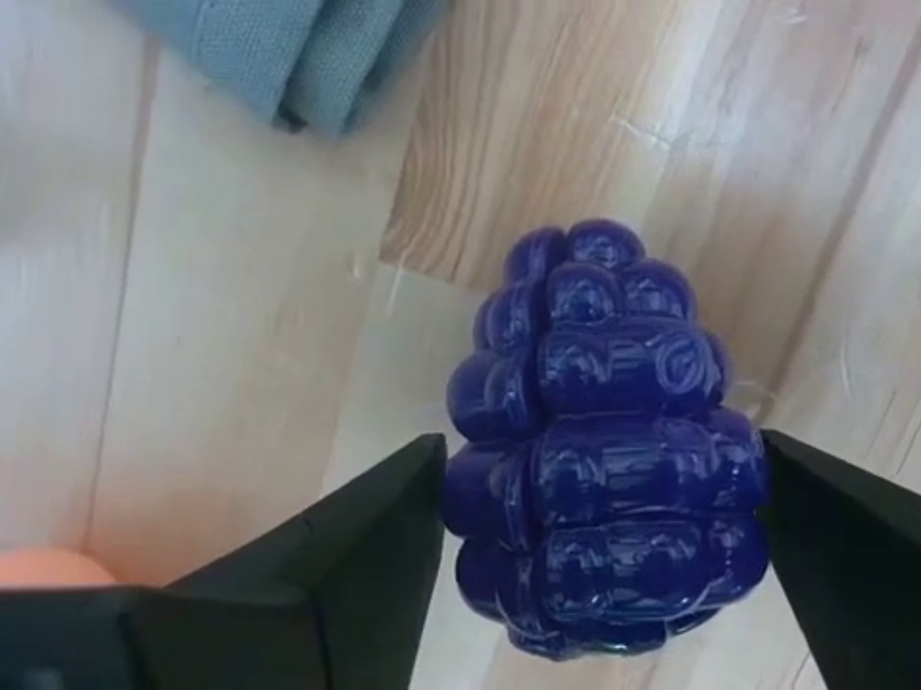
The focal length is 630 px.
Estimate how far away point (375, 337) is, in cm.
11.6
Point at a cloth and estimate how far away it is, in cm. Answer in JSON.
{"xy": [298, 45], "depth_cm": 8.9}
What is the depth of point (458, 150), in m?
0.108
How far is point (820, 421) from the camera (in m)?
0.120
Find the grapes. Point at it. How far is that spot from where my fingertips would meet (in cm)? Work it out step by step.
Where the fingertips would meet: at (601, 454), depth ≈ 10.9 cm
Grapes: at (600, 439), depth ≈ 7.9 cm
Forward = object depth - fingertip depth = 7.9 - 10.9 = -3.0 cm
Right of the fingertips ≈ -0.3 cm
Down from the fingertips ≈ -0.7 cm
Straight-line distance = sqrt(forward^2 + right^2 + down^2) = sqrt((-3.0)^2 + (-0.3)^2 + (-0.7)^2) = 3.1 cm
